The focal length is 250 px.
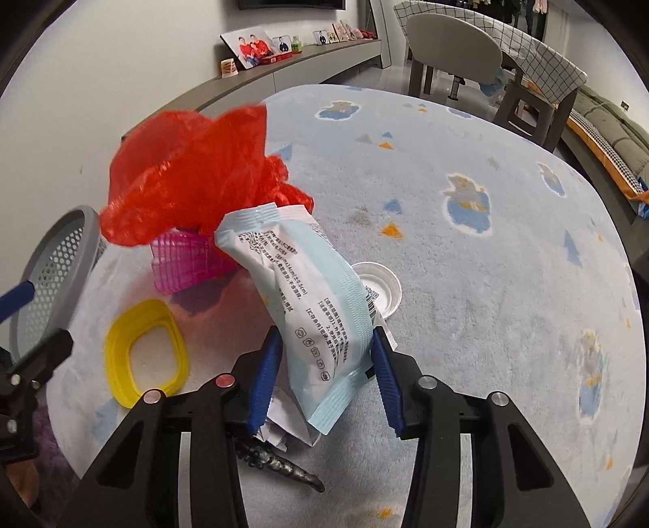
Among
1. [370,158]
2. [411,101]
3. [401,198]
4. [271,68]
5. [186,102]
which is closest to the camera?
[401,198]

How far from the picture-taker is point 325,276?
0.102 m

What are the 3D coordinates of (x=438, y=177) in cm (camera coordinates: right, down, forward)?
(11.5, -10.3, 22.3)

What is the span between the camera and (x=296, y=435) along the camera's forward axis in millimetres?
104

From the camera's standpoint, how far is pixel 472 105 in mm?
1607

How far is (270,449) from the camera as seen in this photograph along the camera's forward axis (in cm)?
10.2

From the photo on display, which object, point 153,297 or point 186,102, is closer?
point 153,297

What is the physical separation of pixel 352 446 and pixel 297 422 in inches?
1.42

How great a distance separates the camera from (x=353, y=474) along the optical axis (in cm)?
10.5

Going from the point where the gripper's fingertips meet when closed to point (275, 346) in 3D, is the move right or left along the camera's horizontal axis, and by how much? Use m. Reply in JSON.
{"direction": "left", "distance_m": 0.023}

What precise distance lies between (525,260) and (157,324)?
12.02 inches

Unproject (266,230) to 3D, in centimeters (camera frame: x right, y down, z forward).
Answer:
(-2.6, -2.1, 10.5)

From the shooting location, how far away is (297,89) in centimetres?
37.7

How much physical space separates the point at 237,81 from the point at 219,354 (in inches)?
37.14

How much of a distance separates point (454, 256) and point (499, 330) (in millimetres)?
66

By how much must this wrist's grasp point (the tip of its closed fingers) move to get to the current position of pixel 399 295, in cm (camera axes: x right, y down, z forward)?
(4.4, -2.5, 2.1)

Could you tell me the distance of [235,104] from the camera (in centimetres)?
65.6

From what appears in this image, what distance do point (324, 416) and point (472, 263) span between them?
5.98 inches

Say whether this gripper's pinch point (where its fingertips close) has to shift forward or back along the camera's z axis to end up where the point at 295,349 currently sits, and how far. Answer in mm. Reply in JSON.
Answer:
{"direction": "back", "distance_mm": 30}

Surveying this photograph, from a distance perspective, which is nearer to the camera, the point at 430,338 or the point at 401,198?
the point at 430,338

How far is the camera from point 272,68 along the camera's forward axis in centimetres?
73.0

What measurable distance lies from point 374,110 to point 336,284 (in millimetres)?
336

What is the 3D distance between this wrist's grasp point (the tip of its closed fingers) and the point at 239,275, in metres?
0.085

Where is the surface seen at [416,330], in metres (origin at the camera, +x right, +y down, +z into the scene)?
(0.056, 0.033, 0.147)

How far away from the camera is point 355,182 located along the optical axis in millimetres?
218

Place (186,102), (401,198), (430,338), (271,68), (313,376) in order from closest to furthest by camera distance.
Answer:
(313,376), (430,338), (401,198), (186,102), (271,68)

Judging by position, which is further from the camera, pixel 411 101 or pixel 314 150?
pixel 411 101
